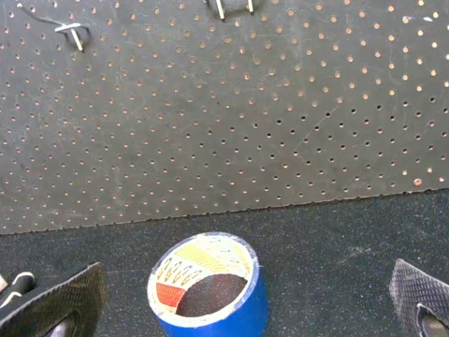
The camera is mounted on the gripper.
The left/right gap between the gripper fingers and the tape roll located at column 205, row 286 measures 4 centimeters left.
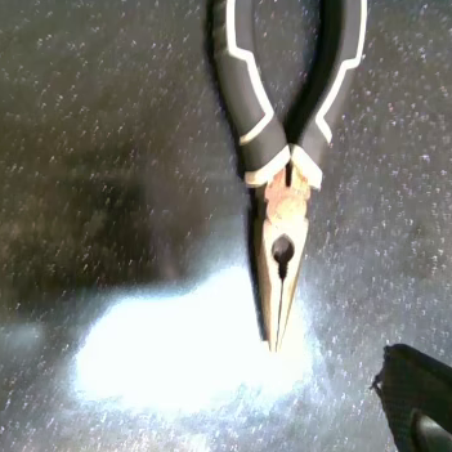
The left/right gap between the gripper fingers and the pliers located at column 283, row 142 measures 4 centimeters right.
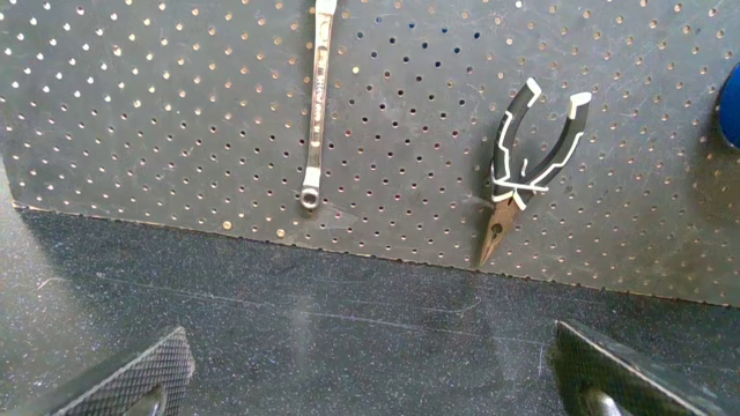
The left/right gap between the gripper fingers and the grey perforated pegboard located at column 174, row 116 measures 18 centimeters left.
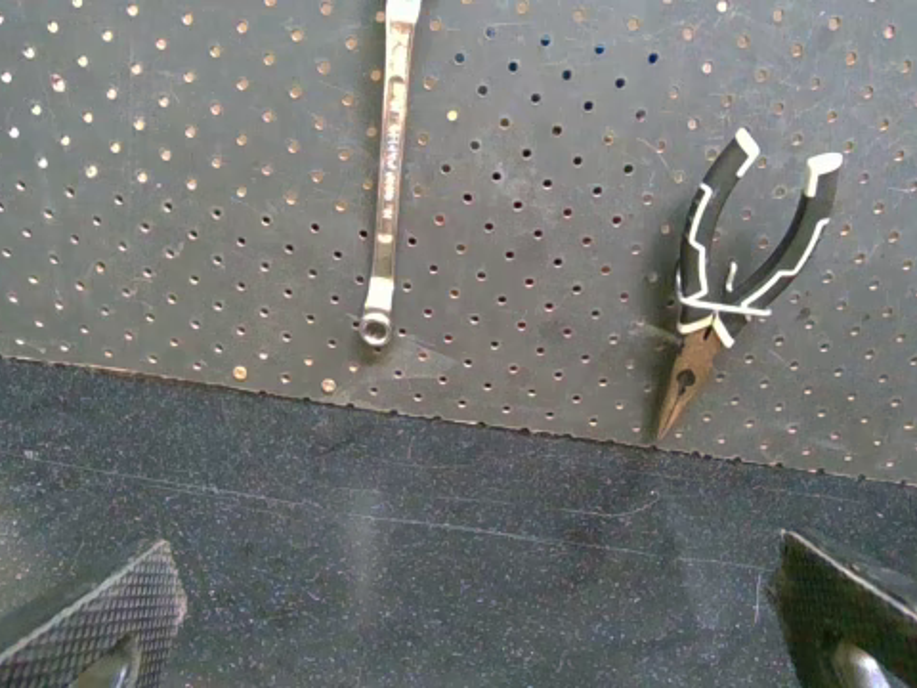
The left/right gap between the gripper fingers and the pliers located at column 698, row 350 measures 11 centimeters right.
